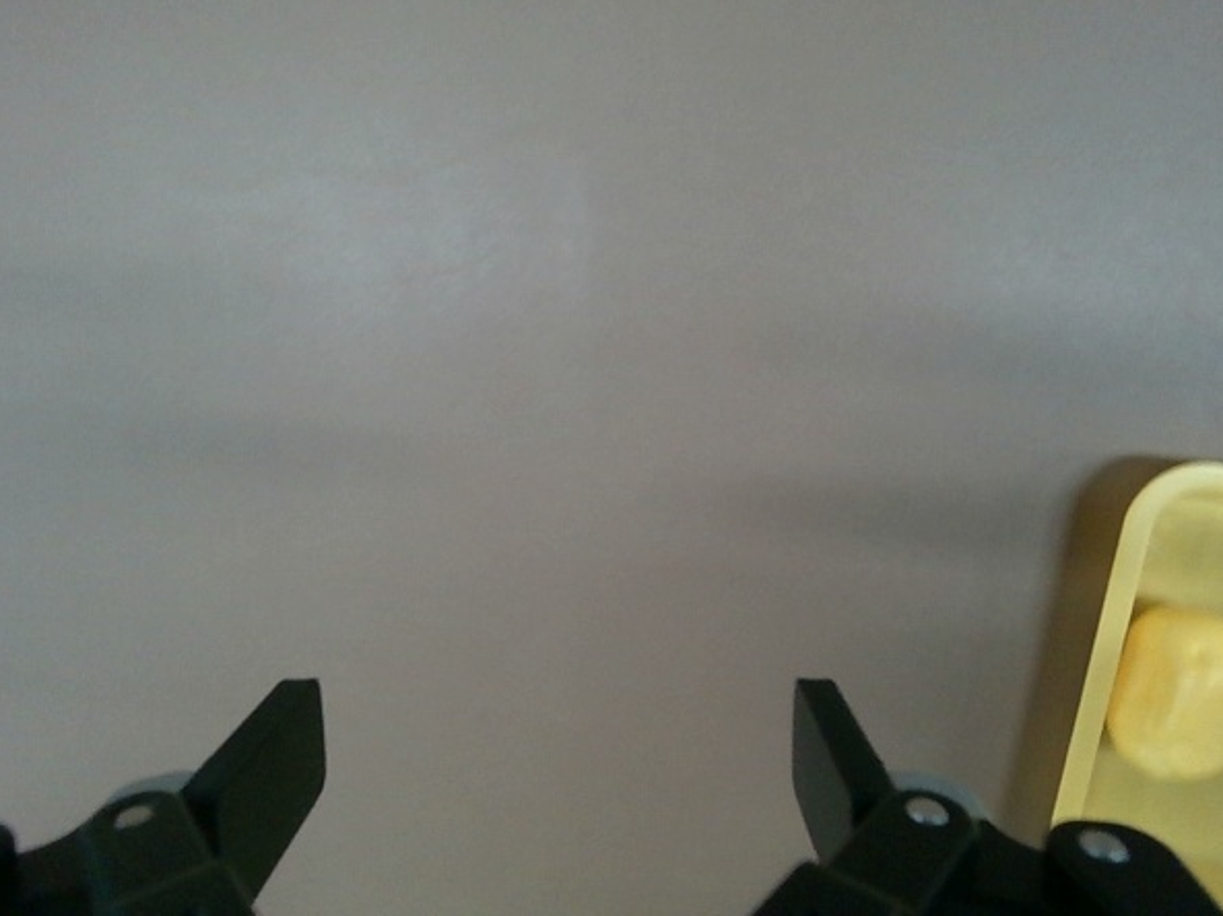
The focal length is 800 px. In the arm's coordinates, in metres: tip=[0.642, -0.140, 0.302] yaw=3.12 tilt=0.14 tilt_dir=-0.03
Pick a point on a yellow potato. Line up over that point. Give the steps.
Yellow potato: pixel (1184, 700)
Where the gripper would land: (665, 491)
Error right in the picture: about 0.273 m
Error up in the picture: about -0.109 m
Picture right, in the arm's axes = (cos(yaw), sin(yaw)) = (cos(3.12), sin(3.12)) = (-1.000, 0.022)
Picture up, in the arm's axes = (-sin(yaw), cos(yaw)) = (-0.022, -1.000)
Move = error right * picture right + error up * picture up = 0.273 * (-1.000, 0.022) + (-0.109) * (-0.022, -1.000) = (-0.271, 0.115) m
Goal = tip + move = (0.642, -0.140) + (-0.271, 0.115) = (0.371, -0.025) m
Length of the move = sqrt((-0.271)^2 + 0.115^2) = 0.294 m
Lined up before the move (within 0.02 m)? 0.294 >= 0.02, so no
